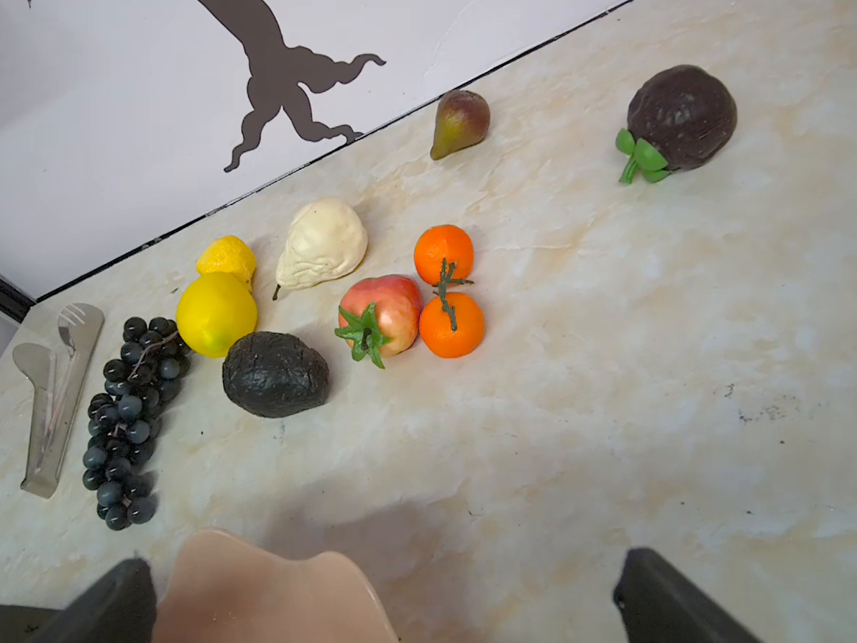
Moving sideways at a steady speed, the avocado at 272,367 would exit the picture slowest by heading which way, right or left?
right
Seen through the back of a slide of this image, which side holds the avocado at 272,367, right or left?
right
